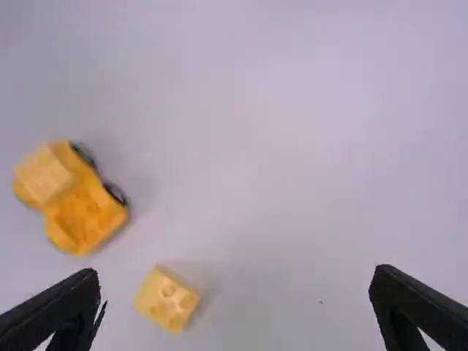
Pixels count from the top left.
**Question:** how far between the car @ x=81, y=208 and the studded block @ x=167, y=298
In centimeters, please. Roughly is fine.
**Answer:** It's about 10 cm.

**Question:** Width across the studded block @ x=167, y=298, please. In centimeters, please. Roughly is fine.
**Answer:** About 5 cm across.

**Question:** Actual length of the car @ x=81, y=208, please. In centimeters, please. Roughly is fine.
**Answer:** 9 cm end to end.

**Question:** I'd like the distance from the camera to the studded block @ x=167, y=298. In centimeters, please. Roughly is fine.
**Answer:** Estimated at 22 cm.

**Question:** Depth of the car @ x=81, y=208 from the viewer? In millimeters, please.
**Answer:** The car @ x=81, y=208 sits about 230 mm away.

